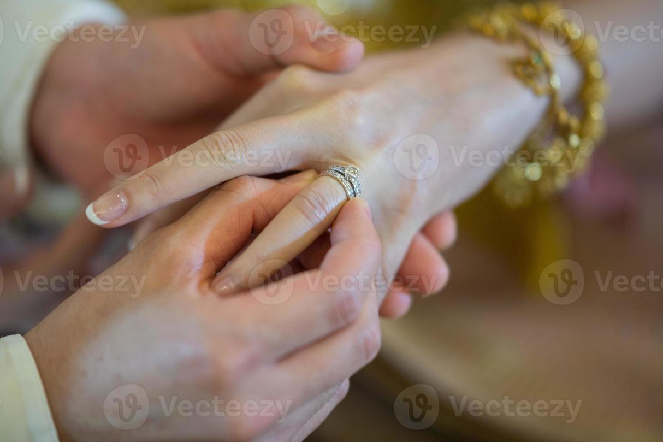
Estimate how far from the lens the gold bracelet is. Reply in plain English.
Roughly 30.0 cm.
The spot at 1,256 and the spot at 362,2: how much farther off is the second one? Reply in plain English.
Around 5.0 cm, I think.
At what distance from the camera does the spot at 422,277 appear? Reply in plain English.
I'd say 26.5 cm.
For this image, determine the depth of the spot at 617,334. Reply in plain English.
Close to 30.0 cm.
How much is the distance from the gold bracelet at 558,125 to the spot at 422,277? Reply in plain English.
Approximately 8.4 cm.
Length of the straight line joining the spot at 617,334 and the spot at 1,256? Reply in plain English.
Approximately 24.3 cm.
